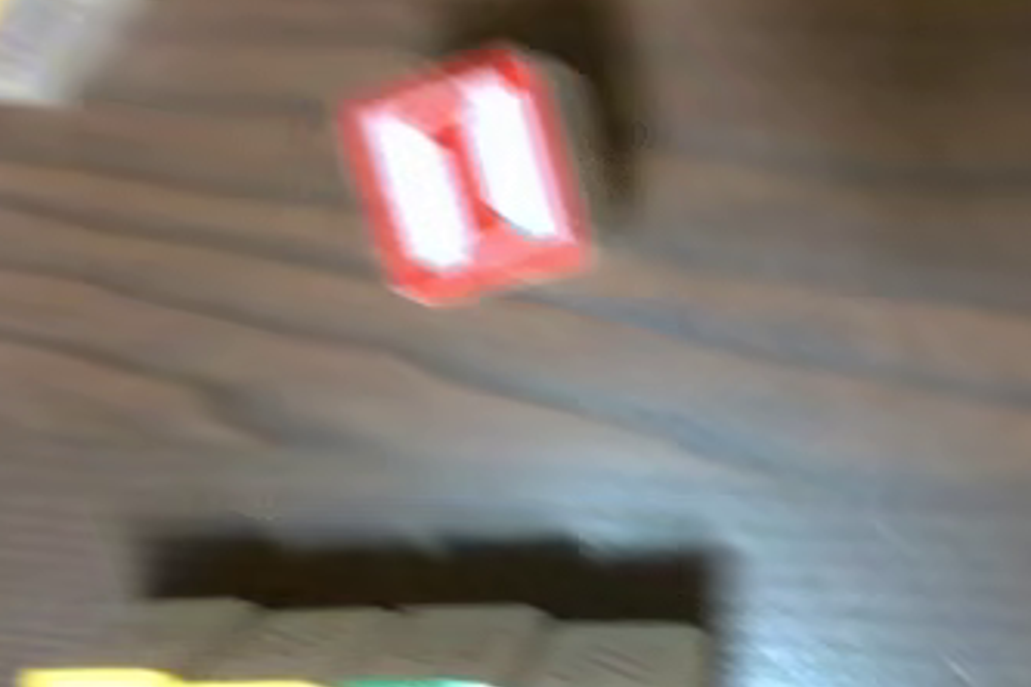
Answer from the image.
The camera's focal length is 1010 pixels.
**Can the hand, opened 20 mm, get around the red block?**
No.

